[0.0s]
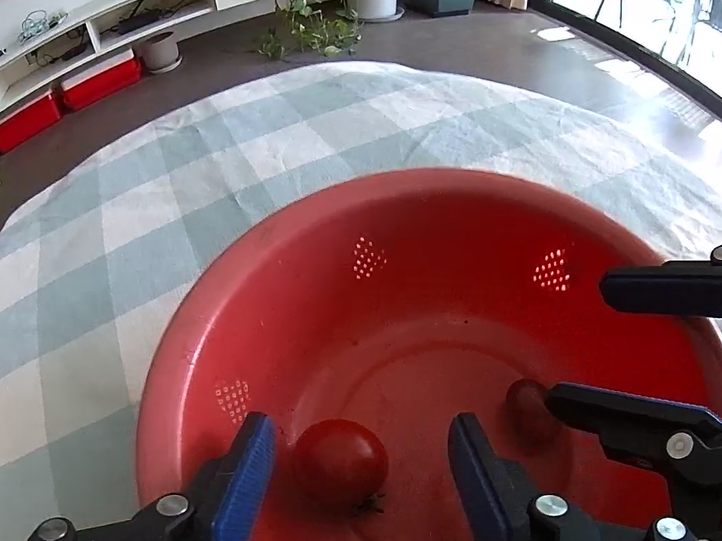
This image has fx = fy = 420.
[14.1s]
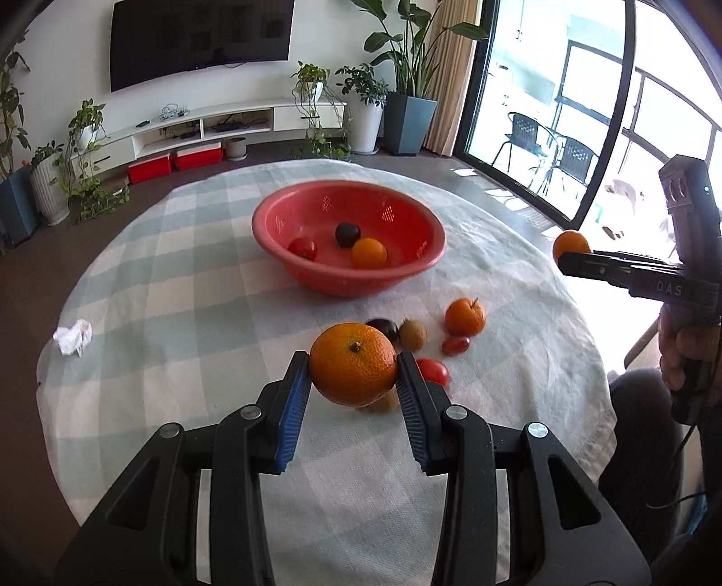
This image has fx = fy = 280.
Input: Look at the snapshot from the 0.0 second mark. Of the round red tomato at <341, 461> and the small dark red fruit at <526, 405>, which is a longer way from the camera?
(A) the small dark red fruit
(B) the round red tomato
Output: (A) the small dark red fruit
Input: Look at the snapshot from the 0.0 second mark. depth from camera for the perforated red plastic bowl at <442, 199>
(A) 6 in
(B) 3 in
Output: (A) 6 in
